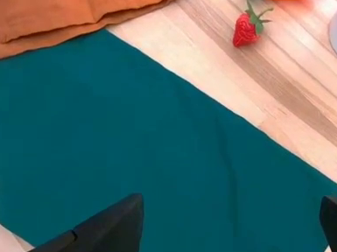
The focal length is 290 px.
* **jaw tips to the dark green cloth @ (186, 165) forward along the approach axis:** 17.5 centimeters
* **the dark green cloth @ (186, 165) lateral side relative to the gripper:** Left
